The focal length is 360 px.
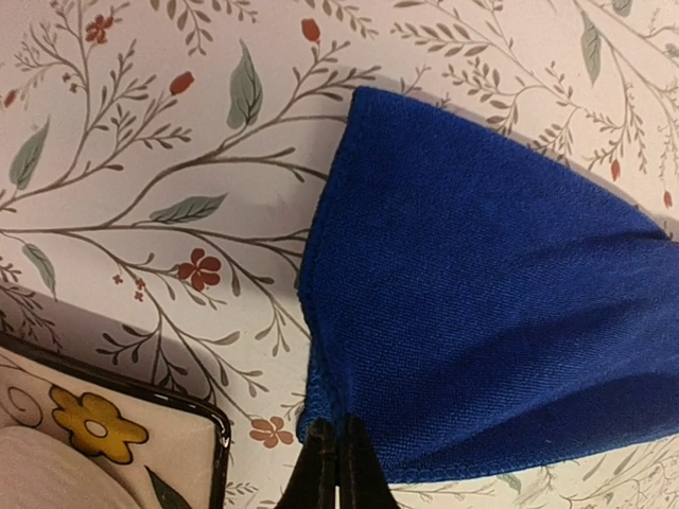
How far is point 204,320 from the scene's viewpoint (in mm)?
129

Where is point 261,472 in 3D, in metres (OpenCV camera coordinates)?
(-0.035, 0.104, 0.145)

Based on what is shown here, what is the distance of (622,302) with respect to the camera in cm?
14.9

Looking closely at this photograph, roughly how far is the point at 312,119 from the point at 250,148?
0.94 inches

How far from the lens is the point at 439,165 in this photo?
0.129 m

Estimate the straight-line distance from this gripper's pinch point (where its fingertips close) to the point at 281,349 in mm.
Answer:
48

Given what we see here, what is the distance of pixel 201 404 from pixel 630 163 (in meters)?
0.226

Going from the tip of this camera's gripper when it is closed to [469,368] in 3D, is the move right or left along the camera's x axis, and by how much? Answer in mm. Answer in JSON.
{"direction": "right", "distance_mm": 54}

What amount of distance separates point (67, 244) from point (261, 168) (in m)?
0.086

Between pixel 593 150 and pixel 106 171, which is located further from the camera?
pixel 593 150

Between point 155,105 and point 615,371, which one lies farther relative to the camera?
point 615,371

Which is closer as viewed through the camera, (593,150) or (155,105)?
(155,105)

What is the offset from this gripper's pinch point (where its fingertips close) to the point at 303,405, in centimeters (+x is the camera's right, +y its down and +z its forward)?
(-1.4, 1.3, 4.6)

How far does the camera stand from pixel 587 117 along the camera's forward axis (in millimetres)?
133

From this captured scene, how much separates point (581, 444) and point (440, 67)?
0.206 metres

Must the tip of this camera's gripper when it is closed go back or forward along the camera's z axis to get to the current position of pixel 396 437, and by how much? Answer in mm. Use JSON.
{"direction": "forward", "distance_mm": 33}

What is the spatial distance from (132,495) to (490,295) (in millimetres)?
190

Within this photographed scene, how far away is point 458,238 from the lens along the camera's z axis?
0.134m

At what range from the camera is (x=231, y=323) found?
0.131m

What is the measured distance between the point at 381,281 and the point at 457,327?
0.123ft

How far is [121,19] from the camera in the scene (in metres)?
0.104

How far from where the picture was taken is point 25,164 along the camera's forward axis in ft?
0.357

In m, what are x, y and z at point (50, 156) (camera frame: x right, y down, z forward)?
(-0.114, -0.037, 0.110)

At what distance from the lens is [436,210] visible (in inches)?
5.19

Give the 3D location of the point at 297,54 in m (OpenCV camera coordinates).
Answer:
(-0.014, -0.070, 0.116)
